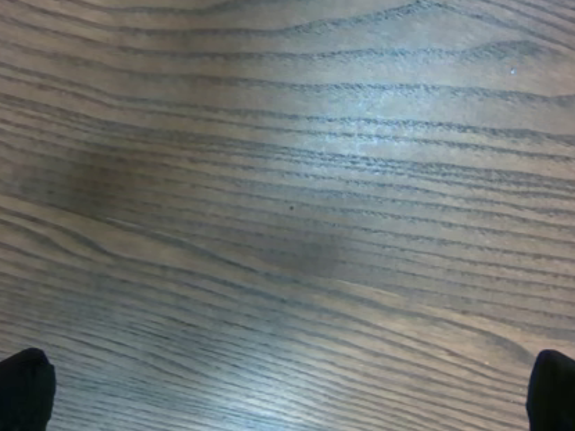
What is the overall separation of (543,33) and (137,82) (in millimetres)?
166

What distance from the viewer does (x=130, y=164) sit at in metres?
0.184

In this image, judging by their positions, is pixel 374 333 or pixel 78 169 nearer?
pixel 78 169

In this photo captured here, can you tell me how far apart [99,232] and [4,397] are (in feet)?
0.393

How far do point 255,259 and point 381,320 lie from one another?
6.4 cm

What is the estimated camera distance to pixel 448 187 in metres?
0.194

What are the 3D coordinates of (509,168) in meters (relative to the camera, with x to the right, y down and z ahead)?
(0.096, -0.020, 0.194)

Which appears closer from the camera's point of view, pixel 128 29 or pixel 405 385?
pixel 128 29

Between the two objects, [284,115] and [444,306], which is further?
[444,306]

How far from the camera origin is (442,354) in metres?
0.210

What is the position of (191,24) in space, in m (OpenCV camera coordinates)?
(-0.037, -0.074, 0.174)

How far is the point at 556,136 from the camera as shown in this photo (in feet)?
0.630

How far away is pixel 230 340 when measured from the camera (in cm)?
20.2

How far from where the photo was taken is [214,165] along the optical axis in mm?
186

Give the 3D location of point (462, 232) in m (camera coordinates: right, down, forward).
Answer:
(0.077, 0.007, 0.198)

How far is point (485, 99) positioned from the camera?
187 mm

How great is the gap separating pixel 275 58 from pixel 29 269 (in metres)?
0.135

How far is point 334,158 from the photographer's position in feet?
0.618

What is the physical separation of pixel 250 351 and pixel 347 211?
7.7 centimetres

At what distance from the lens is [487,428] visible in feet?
0.721

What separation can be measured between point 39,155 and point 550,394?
18.8 centimetres
